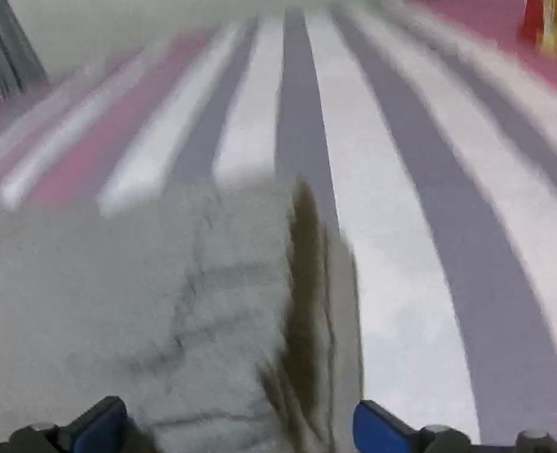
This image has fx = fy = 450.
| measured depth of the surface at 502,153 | 30 centimetres |
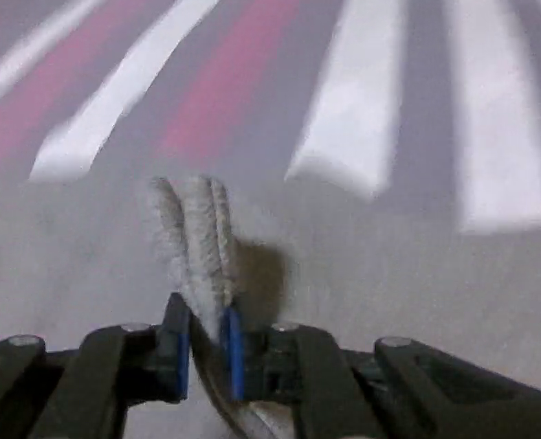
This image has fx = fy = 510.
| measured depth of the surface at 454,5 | 40 centimetres |
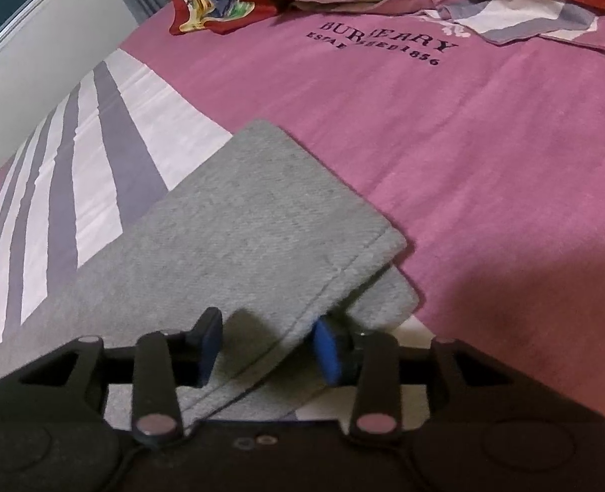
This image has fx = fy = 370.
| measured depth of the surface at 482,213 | 14 centimetres |
